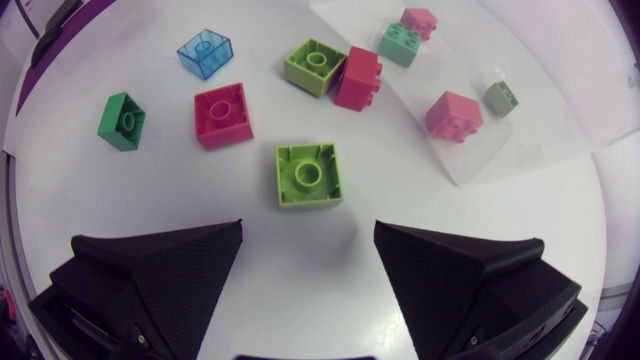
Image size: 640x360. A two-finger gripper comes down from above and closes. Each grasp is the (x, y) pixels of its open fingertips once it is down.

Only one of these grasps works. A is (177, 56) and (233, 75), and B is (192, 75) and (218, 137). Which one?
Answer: A

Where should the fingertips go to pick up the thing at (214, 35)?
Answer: [[174, 66], [243, 53]]

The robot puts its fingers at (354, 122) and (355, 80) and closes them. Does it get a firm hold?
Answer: No

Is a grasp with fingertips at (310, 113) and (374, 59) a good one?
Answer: No

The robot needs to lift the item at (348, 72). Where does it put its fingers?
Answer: [[321, 80], [389, 94]]

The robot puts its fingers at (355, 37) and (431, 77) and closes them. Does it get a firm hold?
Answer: Yes

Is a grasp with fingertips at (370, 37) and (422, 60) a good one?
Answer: Yes

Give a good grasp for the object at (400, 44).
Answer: [[370, 36], [423, 62]]

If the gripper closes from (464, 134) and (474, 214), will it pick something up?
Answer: No

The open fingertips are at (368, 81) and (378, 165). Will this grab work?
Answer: No

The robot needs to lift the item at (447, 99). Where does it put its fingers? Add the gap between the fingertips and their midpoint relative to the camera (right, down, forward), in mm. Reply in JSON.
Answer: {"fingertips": [[420, 103], [467, 150]], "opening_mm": 52, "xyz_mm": [101, -31, 148]}

